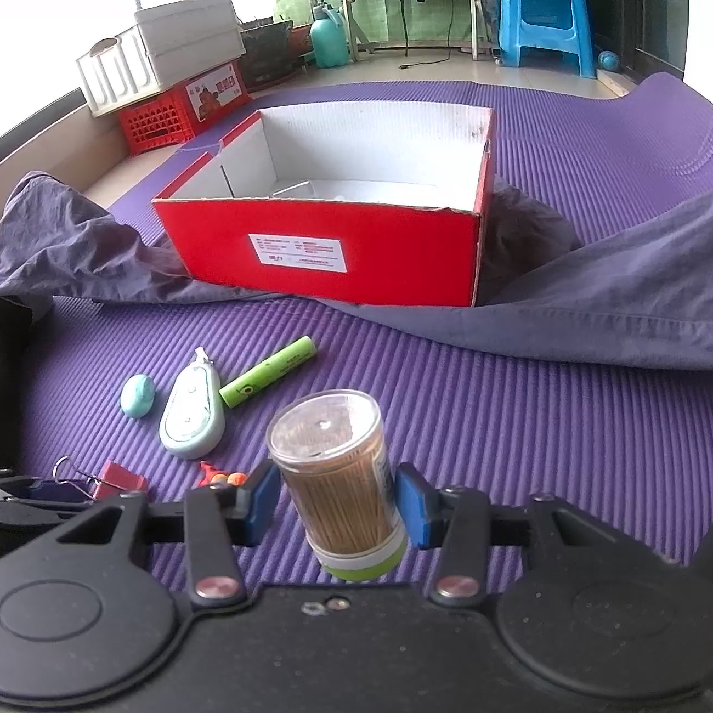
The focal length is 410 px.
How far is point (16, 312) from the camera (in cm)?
38.2
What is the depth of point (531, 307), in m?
0.273
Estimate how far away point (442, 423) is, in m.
0.266
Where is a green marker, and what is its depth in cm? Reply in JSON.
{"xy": [270, 369], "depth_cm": 30.3}
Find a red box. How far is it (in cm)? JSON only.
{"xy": [176, 114], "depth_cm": 79.6}
